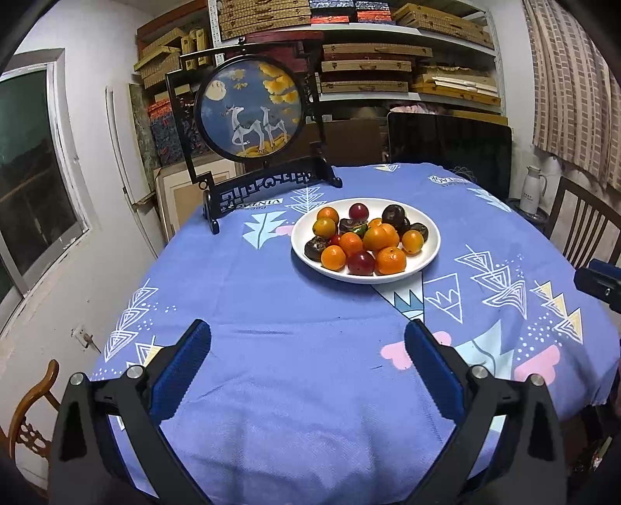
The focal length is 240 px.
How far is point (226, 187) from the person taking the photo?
0.587m

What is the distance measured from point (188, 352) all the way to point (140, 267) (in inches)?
60.95

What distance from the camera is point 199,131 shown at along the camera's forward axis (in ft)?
1.590

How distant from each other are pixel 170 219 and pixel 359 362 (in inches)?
61.82

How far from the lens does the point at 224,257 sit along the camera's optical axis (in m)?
0.447

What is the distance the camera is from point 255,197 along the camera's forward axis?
0.651 metres

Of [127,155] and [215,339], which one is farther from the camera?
[127,155]

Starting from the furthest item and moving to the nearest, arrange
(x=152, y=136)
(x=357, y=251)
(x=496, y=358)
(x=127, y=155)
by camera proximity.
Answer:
(x=152, y=136) > (x=127, y=155) > (x=357, y=251) > (x=496, y=358)

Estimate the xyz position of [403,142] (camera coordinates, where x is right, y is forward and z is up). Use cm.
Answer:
(56.3, 120.8, 66.6)

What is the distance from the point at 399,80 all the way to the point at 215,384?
65.01 inches

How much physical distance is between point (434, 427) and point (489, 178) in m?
1.729

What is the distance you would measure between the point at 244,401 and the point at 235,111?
61.1cm

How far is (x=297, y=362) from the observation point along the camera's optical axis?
0.248 m

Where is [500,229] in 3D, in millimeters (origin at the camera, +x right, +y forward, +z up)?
(420, 392, 57)

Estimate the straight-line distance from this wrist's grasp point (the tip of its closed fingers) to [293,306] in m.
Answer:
0.195

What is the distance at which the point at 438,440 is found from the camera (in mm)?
142

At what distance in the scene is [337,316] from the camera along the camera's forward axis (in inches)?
11.70

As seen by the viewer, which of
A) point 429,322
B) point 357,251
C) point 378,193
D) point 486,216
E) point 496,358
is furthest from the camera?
point 378,193

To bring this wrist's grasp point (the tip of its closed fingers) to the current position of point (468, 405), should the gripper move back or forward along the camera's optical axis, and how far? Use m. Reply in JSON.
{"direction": "back", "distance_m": 0.080}

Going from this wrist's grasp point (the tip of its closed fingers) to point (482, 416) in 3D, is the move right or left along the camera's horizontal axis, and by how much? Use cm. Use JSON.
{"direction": "right", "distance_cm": 4.9}

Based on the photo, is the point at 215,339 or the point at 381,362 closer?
the point at 381,362

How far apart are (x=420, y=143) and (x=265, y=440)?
1.509m

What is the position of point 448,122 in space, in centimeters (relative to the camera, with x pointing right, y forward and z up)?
(87.3, 111.5, 82.3)

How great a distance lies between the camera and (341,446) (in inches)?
6.29

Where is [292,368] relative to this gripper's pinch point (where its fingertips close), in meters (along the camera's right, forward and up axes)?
(-0.016, 0.111, -0.089)

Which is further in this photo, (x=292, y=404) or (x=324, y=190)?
(x=324, y=190)

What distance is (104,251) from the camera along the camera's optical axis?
0.966 metres
